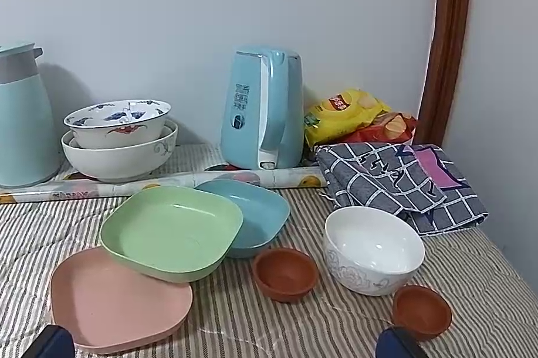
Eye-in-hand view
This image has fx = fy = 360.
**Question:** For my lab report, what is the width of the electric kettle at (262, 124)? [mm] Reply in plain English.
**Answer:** The true width of the electric kettle at (262, 124) is 129 mm.

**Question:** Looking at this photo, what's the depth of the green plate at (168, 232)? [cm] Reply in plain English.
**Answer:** The camera sees the green plate at (168, 232) at a depth of 41.6 cm.

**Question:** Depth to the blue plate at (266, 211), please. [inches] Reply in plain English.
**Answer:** From the lens, the blue plate at (266, 211) is about 19.7 in away.

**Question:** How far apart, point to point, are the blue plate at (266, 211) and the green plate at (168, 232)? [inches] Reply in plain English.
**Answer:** The distance from the blue plate at (266, 211) to the green plate at (168, 232) is 6.0 in.

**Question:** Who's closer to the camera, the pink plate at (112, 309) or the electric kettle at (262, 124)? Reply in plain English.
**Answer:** Between the pink plate at (112, 309) and the electric kettle at (262, 124), the one more in the foreground is the pink plate.

